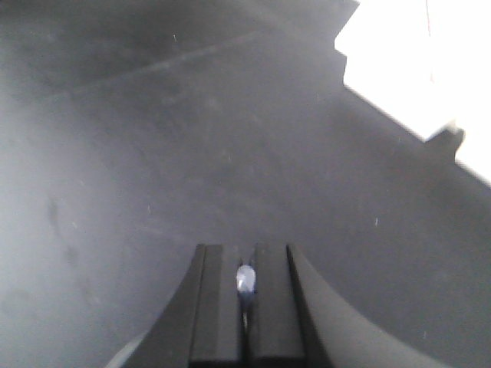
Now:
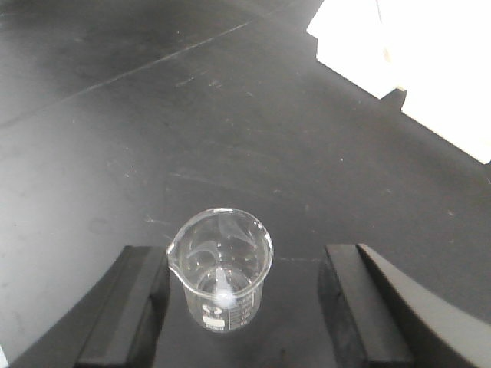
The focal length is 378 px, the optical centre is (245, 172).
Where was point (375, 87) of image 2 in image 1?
[423, 125]
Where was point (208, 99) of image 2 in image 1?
[201, 123]
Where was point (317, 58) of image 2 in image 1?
[345, 81]
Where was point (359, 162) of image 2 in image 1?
[400, 227]
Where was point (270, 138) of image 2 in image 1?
[279, 182]
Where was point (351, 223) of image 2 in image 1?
[392, 326]
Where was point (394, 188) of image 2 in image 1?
[451, 271]
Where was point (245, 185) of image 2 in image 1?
[239, 251]
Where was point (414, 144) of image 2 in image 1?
[474, 206]
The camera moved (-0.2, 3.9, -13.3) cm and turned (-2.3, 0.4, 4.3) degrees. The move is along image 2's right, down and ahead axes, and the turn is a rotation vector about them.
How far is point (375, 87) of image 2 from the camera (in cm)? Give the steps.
Same point in image 1: (423, 125)
Lens distortion: small
Without the rotation = (423, 125) rotated by (2.3, -0.4, -4.3) degrees = (416, 96)
Disparity in x = 416 − 375 = 41 px
Pixels from centre = 416 − 245 = 171 px
Depth = (focal length × move right − pixels from centre × move ahead) ÷ disparity = (378 × (-0.2) − 171 × (-13.3)) ÷ 41 = (-75.6 − (-2274.3)) ÷ 41 = 2198.7 ÷ 41 = 53.6 cm
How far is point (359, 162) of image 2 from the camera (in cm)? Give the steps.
Same point in image 1: (400, 227)
Lens distortion: small
Without the rotation = (400, 227) rotated by (2.3, -0.4, -4.3) degrees = (399, 200)
Disparity in x = 399 − 359 = 40 px
Pixels from centre = 399 − 245 = 154 px
Depth = (focal length × move right − pixels from centre × move ahead) ÷ disparity = (378 × (-0.2) − 154 × (-13.3)) ÷ 40 = (-75.6 − (-2048.2)) ÷ 40 = 1972.6 ÷ 40 = 49.3 cm
